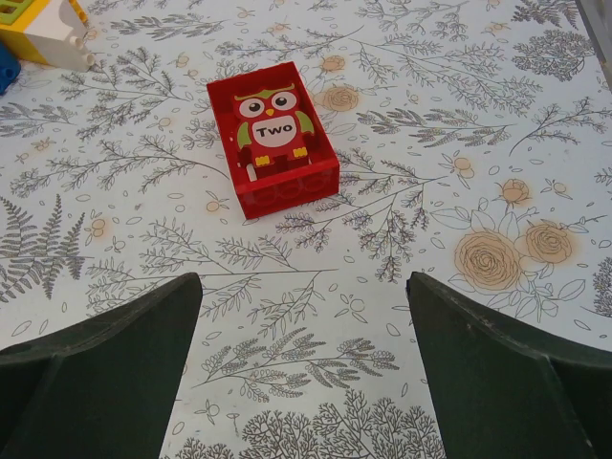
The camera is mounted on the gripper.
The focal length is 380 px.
Q: Checking: how far is pixel 121,101 from my camera right now?
A: 0.302 m.
Q: how far is it pixel 121,101 to pixel 421,318
A: 0.288 m.
Q: Estimate the distance between the camera and pixel 507,186.
A: 0.250 m.
